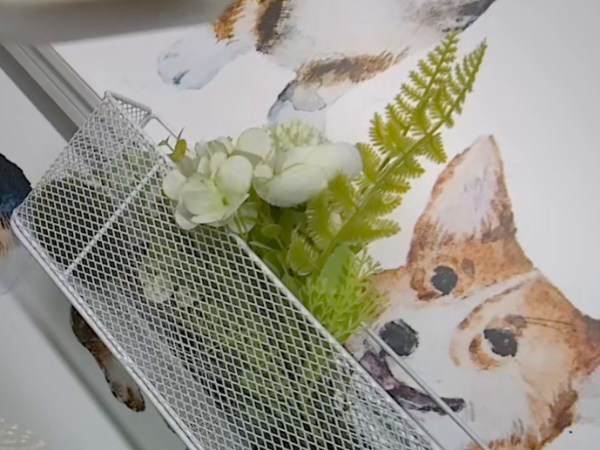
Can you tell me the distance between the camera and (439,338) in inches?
19.17

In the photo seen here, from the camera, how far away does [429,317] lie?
0.488 m

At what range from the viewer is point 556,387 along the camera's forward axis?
0.483m

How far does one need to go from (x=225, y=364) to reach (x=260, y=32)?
0.894 ft

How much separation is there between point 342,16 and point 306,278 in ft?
0.797

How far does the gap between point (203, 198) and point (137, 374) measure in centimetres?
11.2

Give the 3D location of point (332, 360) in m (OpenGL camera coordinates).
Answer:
(0.016, -0.070, -0.342)

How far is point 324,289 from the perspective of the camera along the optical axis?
346mm

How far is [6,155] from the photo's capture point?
0.520m

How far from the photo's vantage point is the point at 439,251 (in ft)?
1.614

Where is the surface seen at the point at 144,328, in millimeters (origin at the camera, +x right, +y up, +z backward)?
(-97, -61, -368)

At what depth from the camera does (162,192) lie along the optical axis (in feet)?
1.189

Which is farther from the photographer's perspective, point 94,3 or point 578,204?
point 578,204

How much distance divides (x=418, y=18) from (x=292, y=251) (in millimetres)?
242

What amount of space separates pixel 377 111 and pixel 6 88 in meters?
0.330

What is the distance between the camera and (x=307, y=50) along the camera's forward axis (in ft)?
1.692

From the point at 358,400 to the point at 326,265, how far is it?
0.236 ft

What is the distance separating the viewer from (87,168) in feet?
1.235

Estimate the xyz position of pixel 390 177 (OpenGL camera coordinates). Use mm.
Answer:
(42, 22, -353)
